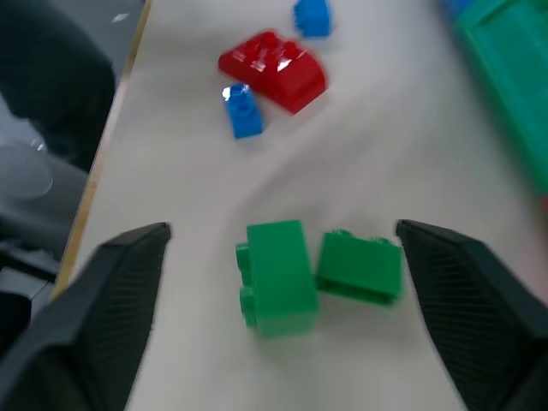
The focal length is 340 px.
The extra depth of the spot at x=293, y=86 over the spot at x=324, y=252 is 2 inches.
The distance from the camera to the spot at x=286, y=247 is 5 inches.
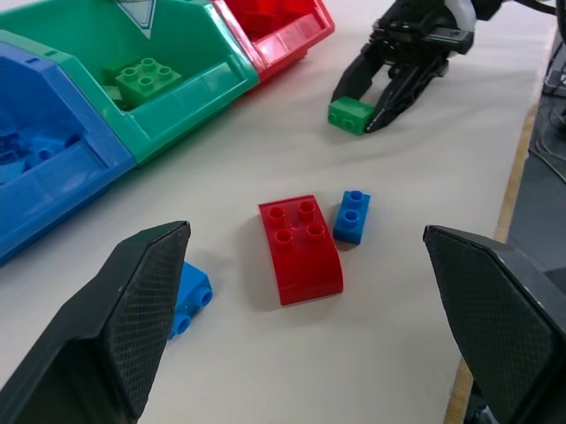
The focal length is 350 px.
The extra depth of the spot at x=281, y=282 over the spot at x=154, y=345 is 3 inches.
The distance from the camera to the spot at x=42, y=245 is 8 inches.
